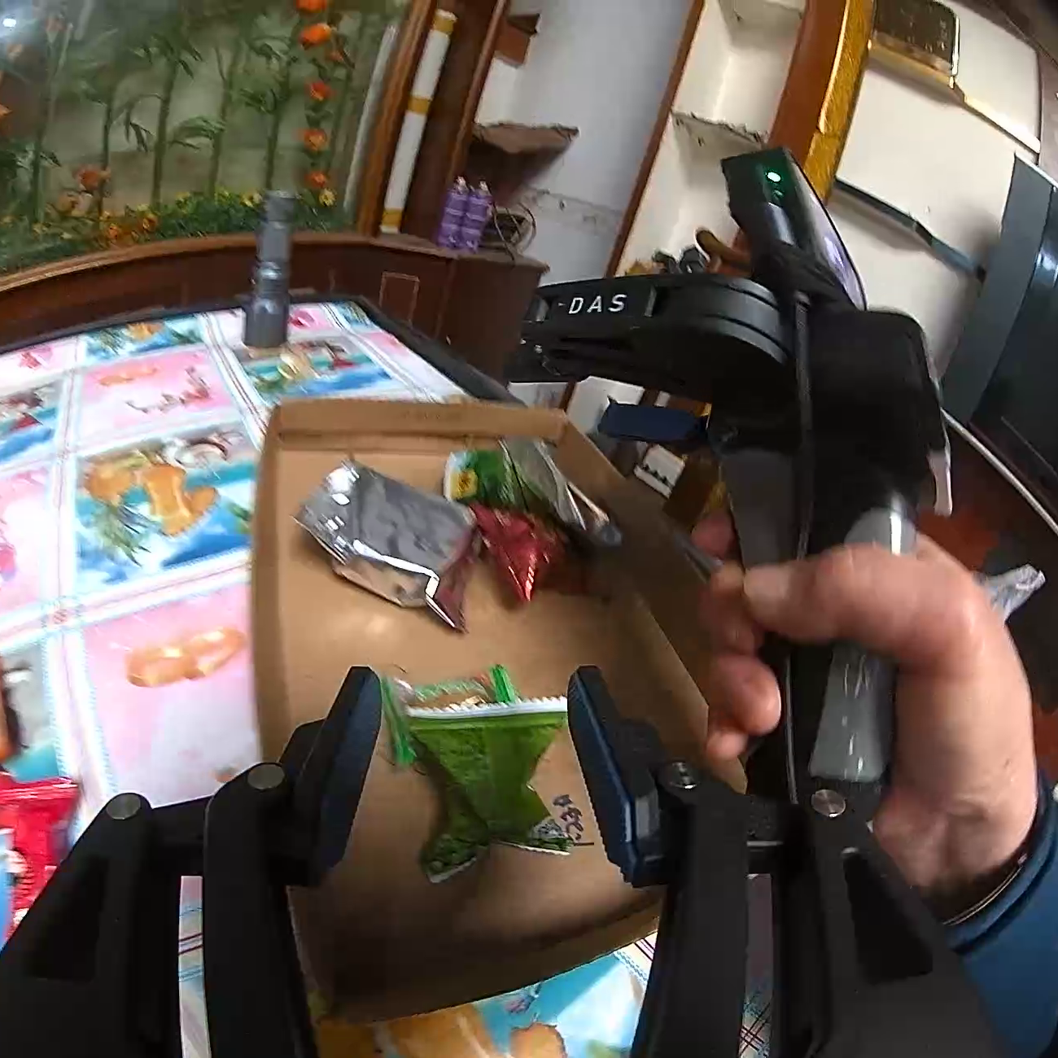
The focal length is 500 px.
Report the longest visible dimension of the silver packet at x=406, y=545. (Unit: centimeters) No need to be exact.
8cm

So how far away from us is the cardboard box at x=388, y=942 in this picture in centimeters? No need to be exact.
12cm

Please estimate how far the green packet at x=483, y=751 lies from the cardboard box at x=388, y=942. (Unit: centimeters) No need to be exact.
7cm

